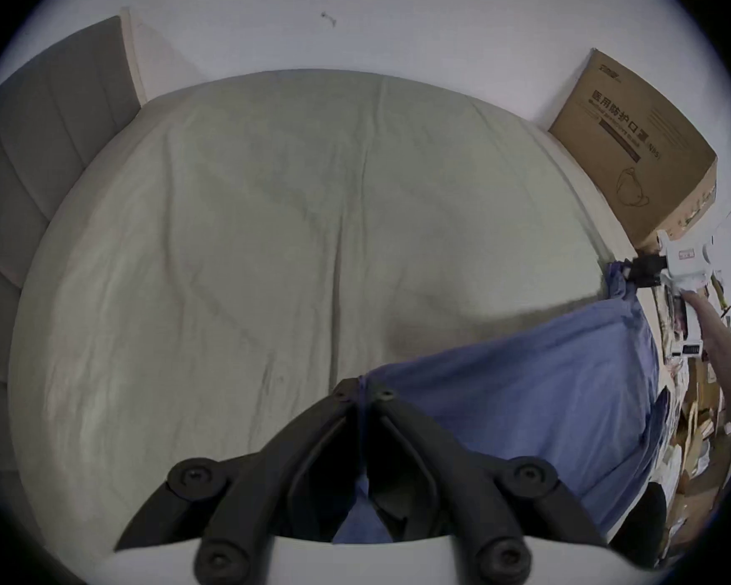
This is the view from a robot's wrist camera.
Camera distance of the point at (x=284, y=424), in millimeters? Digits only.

133

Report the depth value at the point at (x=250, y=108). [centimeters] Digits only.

30.1

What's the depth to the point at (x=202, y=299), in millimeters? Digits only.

157

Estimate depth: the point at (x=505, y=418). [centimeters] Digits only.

16.2

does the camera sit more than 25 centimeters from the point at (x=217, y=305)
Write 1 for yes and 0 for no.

0

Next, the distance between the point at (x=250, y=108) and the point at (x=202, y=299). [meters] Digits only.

0.365

